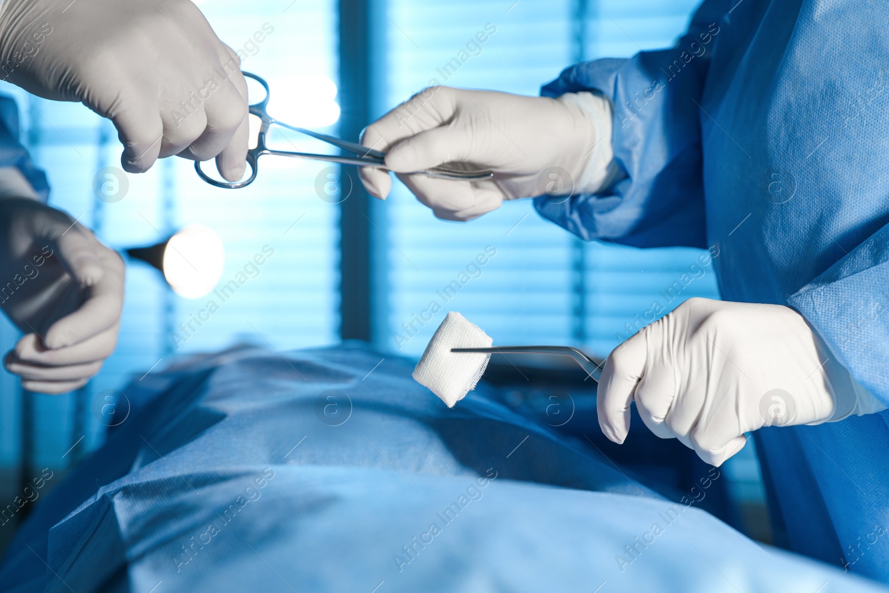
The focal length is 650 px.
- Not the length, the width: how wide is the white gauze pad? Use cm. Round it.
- 4 centimeters.
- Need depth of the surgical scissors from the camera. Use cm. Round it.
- 39 centimeters.
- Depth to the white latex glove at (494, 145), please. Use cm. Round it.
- 42 centimeters.
